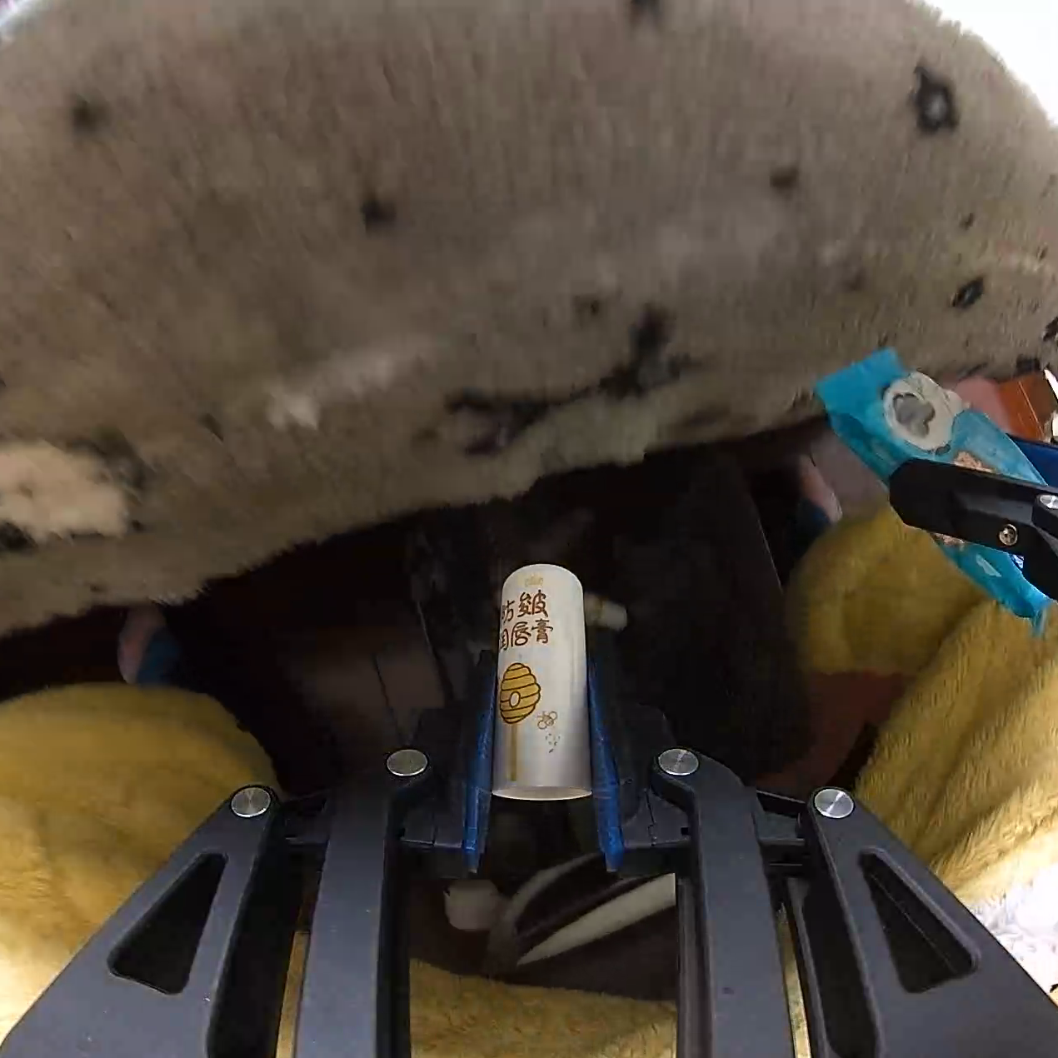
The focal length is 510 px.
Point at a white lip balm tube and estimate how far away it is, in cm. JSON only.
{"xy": [541, 742], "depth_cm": 9.4}
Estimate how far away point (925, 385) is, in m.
0.127
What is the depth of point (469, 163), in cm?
7.6
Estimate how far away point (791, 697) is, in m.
0.268
